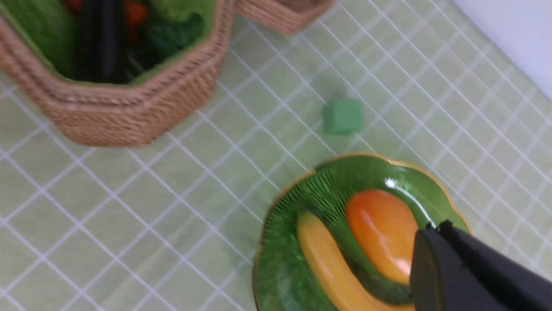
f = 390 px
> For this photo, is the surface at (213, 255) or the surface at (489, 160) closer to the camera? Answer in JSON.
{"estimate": "surface at (213, 255)"}
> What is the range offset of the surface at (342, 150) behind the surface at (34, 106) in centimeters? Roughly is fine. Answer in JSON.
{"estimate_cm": 7}
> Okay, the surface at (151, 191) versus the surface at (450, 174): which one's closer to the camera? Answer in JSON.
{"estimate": "surface at (151, 191)"}
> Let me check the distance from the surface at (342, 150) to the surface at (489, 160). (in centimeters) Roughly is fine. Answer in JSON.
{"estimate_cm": 21}
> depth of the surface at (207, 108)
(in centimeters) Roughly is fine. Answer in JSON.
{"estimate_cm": 43}
